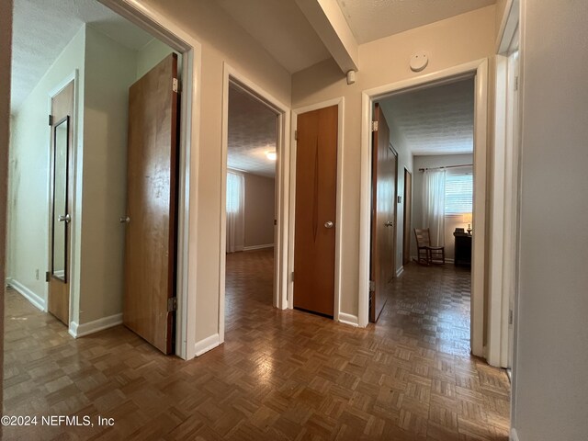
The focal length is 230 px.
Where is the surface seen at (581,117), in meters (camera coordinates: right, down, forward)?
(0.74, -0.27, 0.60)

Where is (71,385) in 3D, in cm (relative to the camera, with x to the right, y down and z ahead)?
(-127, 94, 134)

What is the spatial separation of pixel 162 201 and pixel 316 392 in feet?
5.16

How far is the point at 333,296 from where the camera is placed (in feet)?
7.47

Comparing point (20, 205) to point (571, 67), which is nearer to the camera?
point (571, 67)

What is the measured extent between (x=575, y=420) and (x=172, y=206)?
1.95 metres

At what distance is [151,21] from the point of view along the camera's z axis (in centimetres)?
136

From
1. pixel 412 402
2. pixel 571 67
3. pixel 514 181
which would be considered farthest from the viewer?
pixel 514 181

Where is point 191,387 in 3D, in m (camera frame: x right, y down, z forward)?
(-0.58, 0.95, 1.34)

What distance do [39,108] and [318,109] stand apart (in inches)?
121

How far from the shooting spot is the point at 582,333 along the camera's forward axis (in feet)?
1.89

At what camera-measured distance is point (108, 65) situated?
6.72 ft

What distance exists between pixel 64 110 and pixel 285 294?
8.82ft

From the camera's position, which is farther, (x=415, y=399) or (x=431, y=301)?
(x=431, y=301)

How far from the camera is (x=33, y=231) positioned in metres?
2.59

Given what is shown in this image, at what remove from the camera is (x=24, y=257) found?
9.11ft

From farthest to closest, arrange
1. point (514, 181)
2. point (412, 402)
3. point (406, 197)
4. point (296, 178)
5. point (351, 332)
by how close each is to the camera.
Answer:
point (406, 197) > point (296, 178) > point (351, 332) > point (514, 181) > point (412, 402)

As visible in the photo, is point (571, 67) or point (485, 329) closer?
point (571, 67)

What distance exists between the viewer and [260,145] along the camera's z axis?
15.4 ft

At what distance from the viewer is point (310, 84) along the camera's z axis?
241 cm

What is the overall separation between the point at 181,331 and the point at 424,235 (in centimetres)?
536

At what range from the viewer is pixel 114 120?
2.07 meters

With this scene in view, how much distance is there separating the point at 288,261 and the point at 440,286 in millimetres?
2475
